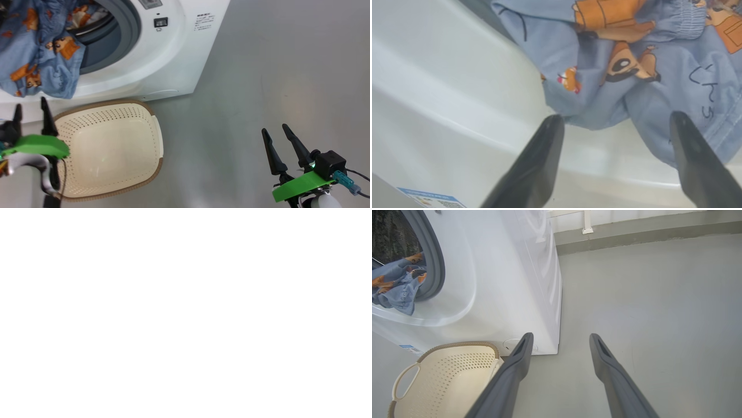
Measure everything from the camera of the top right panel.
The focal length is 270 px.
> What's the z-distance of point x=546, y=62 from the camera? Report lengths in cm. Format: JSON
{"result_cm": 11.2}
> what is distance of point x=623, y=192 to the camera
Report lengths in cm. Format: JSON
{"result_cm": 25.0}
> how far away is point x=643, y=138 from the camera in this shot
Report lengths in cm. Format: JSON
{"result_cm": 14.1}
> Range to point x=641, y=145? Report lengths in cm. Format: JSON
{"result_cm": 21.3}
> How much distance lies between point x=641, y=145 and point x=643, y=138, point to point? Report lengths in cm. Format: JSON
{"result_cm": 7.6}
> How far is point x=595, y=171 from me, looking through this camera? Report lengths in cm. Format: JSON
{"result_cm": 22.9}
